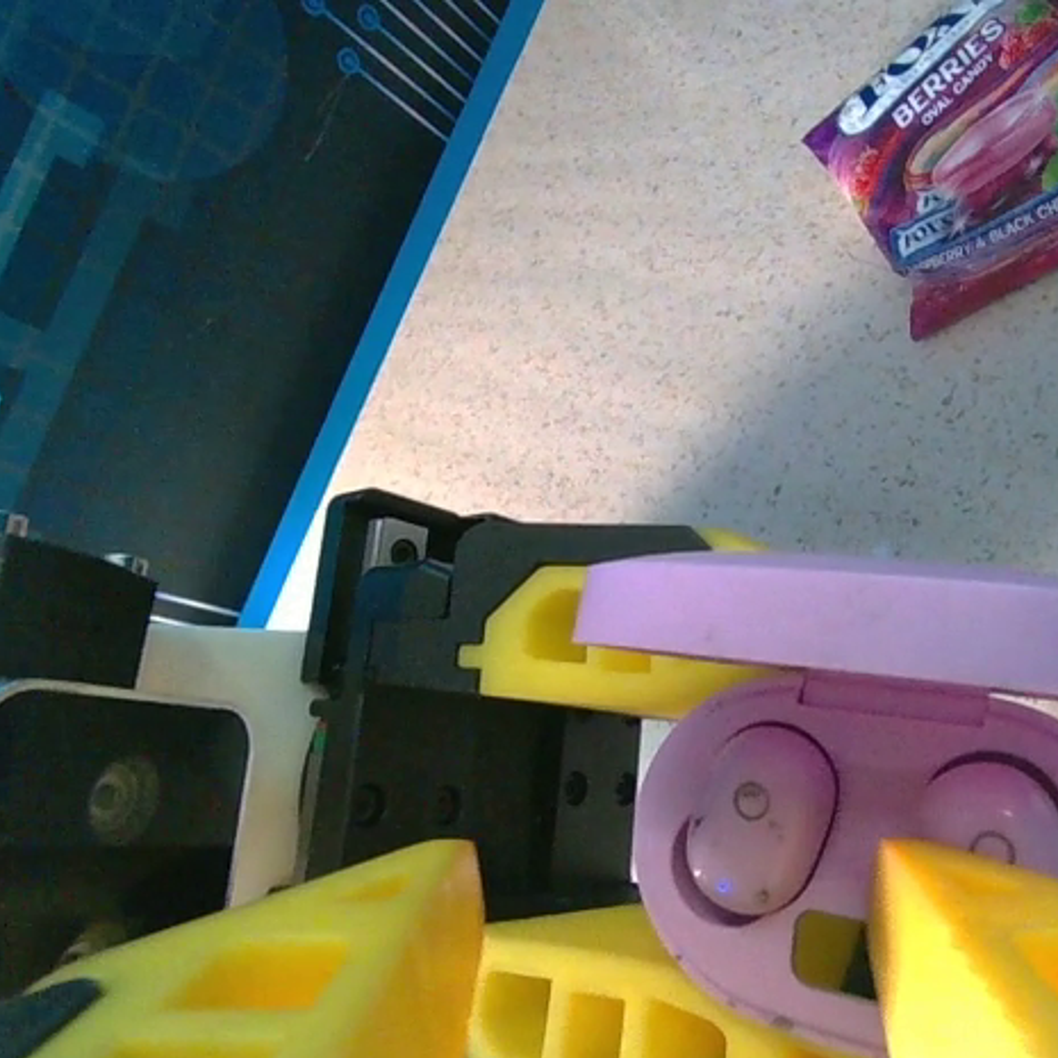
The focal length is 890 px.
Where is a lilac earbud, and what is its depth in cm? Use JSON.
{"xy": [758, 829], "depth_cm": 9.8}
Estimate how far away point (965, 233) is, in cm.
35.9
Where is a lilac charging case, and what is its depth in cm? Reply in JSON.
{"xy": [895, 654], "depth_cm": 6.8}
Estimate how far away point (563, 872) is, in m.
0.162
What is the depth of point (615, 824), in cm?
17.3
